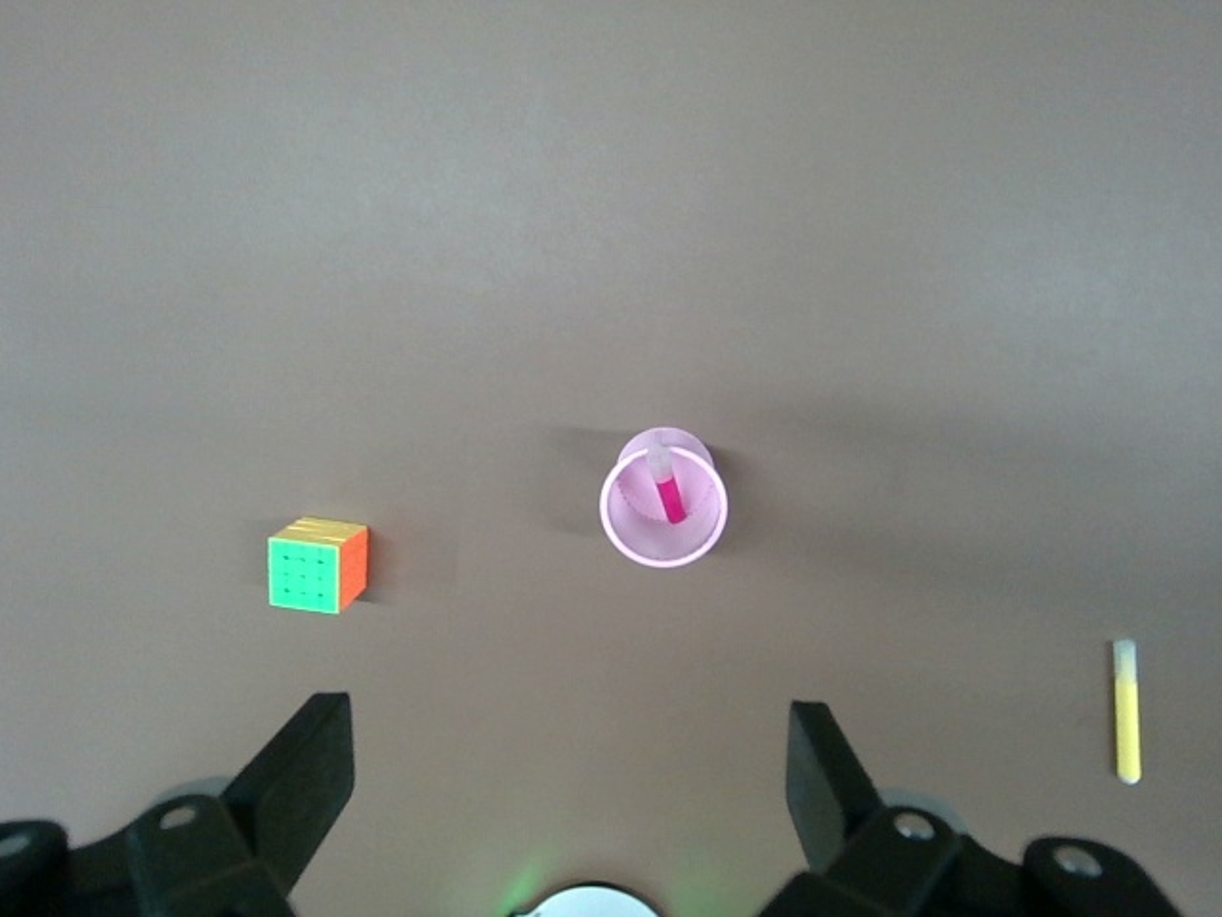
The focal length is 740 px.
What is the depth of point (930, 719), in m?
0.652
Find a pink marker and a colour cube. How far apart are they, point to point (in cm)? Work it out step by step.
Pink marker: pixel (659, 457), depth: about 51.4 cm
Colour cube: pixel (316, 554), depth: about 60.1 cm
Difference in the image plane: about 28.5 cm
Depth difference = 60.1 - 51.4 = 8.7 cm
Total distance = sqrt(difference in the image plane^2 + depth difference^2) = sqrt(28.5^2 + 8.7^2) = 29.8 cm
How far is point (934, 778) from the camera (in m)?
0.664
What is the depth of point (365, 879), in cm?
74.0
